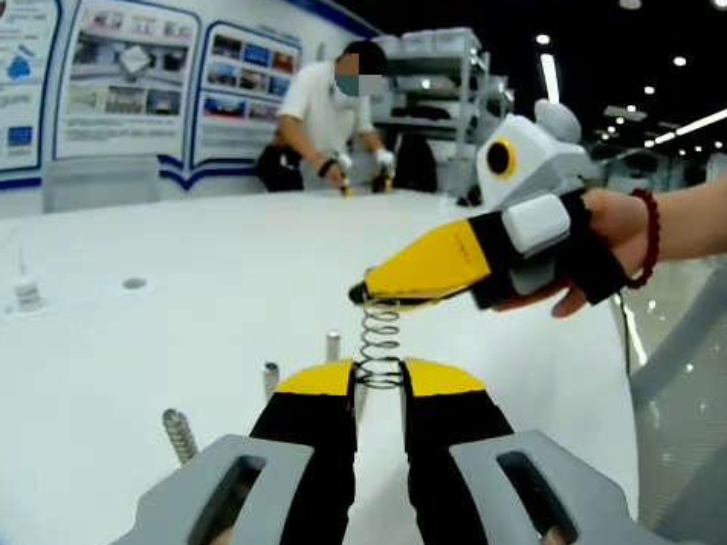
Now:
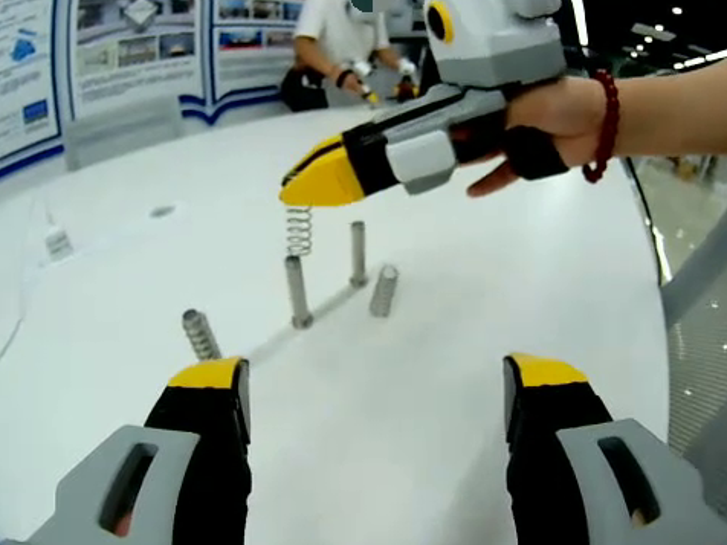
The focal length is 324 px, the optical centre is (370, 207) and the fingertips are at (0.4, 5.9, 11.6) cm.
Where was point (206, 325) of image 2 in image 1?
[186, 427]
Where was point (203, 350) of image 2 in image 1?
[184, 451]
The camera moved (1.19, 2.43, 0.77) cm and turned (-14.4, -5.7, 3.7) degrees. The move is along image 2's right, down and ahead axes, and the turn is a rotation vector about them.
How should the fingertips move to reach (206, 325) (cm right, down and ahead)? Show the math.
Same point in image 1: (186, 427)
Lens distortion: too large to triangulate
Depth ≈ 16.1 cm
Right of the camera ≈ -9.5 cm
Down from the camera ≈ 6.8 cm
From the fingertips = (right, down, depth) − fingertips = (-9.5, 6.8, 16.1) − (0.4, 5.9, 11.6) = (-9.9, 0.9, 4.5) cm
Would the fingertips close on that exact spot? no
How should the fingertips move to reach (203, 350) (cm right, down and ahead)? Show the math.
Same point in image 1: (184, 451)
Lens distortion: too large to triangulate
Depth ≈ 15.7 cm
Right of the camera ≈ -9.7 cm
Down from the camera ≈ 8.3 cm
From the fingertips = (right, down, depth) − fingertips = (-9.7, 8.3, 15.7) − (0.4, 5.9, 11.6) = (-10.1, 2.4, 4.1) cm
Would the fingertips close on that exact spot? no
